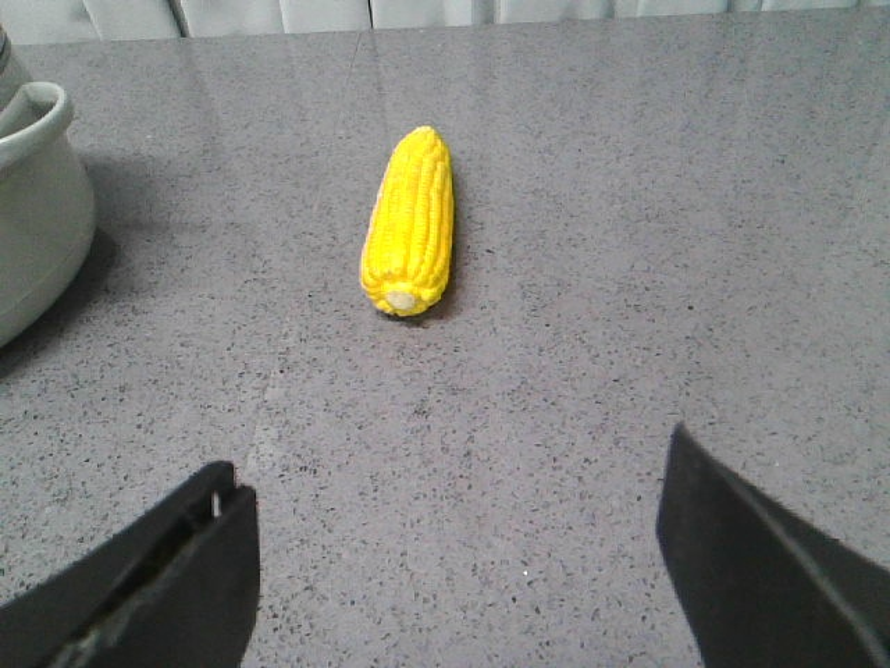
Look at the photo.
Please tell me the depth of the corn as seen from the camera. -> 379 mm
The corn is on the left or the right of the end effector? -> left
